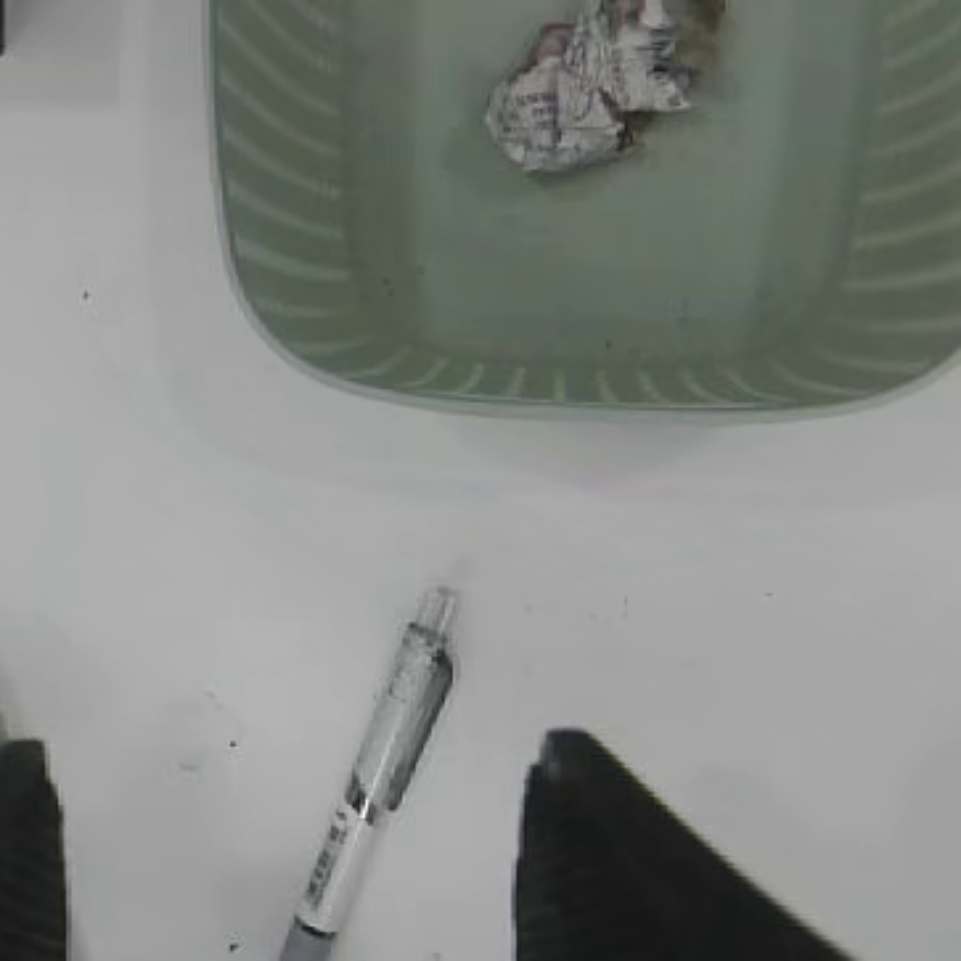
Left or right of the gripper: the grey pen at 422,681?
right

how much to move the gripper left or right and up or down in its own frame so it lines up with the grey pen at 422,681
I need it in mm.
right 39 mm, then down 108 mm

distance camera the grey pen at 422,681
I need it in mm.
334 mm

